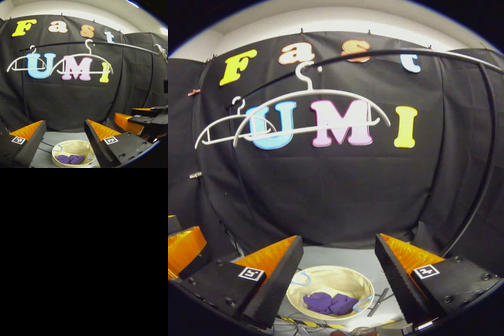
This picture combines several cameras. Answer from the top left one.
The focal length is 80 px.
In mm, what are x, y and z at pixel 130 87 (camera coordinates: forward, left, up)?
(1141, -750, -63)

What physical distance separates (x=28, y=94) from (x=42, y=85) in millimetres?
209

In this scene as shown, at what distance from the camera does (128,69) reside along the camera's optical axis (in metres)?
1.14

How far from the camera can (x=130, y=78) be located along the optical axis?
113.4 cm

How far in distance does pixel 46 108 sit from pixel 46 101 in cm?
10.7

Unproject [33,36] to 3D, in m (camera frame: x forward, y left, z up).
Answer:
(0.627, 0.529, 0.627)

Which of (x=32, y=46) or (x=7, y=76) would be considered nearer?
(x=32, y=46)

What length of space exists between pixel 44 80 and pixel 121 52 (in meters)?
1.19

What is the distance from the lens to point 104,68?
1.02 meters

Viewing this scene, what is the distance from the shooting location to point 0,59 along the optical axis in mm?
512

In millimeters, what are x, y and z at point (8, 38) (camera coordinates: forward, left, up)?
(486, 822, 629)

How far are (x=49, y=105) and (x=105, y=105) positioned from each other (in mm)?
815

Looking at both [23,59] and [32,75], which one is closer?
[23,59]

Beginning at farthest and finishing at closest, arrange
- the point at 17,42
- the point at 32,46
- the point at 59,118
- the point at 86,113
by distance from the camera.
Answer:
the point at 86,113, the point at 59,118, the point at 17,42, the point at 32,46

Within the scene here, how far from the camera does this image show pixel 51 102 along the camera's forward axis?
853 millimetres

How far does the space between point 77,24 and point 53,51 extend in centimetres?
57.9

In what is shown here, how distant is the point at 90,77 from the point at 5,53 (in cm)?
108.3

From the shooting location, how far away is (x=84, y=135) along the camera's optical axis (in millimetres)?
1155

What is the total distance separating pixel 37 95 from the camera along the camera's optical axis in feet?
2.57

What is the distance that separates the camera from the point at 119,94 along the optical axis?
3.958ft

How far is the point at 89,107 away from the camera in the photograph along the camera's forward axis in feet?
3.56

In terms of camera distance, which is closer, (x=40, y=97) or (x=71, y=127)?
(x=40, y=97)

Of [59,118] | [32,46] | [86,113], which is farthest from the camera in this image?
[86,113]
